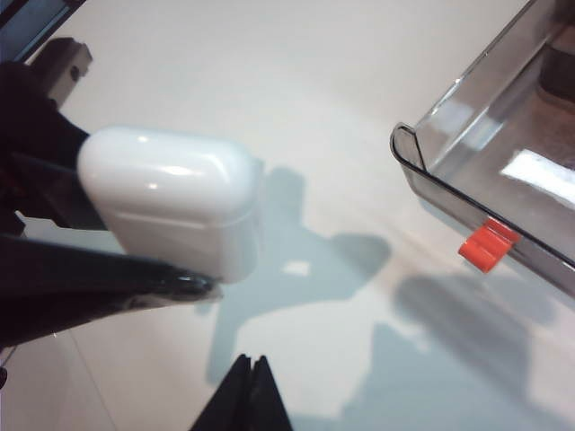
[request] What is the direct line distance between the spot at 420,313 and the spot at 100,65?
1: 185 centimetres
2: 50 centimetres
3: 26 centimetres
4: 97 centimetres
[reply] 2
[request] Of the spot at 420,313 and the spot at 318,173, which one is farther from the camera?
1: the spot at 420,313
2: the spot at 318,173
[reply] 2
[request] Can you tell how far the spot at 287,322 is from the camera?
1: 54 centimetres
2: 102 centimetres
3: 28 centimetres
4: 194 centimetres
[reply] 3
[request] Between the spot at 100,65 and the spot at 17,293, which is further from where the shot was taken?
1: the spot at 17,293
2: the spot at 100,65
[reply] 2
